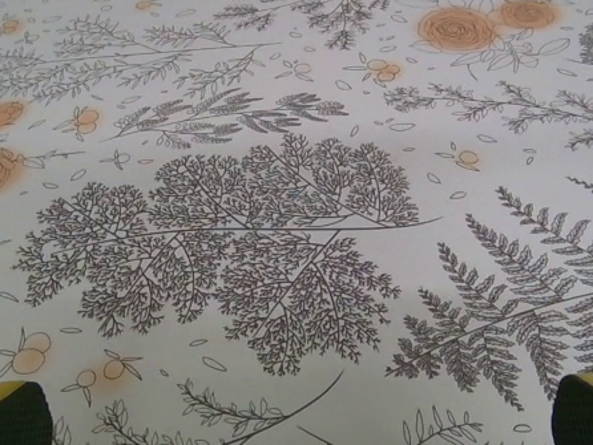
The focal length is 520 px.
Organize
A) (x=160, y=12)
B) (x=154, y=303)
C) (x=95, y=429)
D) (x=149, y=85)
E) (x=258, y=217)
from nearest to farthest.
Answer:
1. (x=95, y=429)
2. (x=154, y=303)
3. (x=258, y=217)
4. (x=149, y=85)
5. (x=160, y=12)

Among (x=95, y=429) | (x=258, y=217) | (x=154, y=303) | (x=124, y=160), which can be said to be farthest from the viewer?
(x=124, y=160)

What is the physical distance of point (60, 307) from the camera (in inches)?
7.31

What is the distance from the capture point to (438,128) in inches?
9.01

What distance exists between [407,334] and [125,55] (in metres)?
0.209

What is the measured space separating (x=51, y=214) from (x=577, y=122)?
228 mm

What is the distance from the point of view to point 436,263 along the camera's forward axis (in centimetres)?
18.8

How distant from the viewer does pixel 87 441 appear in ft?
0.516

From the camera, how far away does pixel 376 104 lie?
9.46 inches

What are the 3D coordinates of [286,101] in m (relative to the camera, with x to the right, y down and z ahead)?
(-0.005, -0.058, 0.245)

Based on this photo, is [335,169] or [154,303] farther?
[335,169]

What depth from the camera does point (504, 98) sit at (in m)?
0.238

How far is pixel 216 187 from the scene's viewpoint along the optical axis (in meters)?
0.215

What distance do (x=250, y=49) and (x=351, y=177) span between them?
10.3cm

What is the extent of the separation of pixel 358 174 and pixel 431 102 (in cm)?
5.6

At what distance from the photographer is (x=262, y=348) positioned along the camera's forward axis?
0.564ft

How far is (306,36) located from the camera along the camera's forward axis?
0.904 feet

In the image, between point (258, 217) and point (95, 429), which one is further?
point (258, 217)

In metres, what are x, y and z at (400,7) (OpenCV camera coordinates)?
(0.058, -0.120, 0.287)

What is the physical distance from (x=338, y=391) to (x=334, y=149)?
4.13 inches

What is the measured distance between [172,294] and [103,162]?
7.9cm

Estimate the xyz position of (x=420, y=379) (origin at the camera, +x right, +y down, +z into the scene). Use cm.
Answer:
(3.9, 4.9, 16.3)

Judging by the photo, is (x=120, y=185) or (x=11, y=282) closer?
(x=11, y=282)
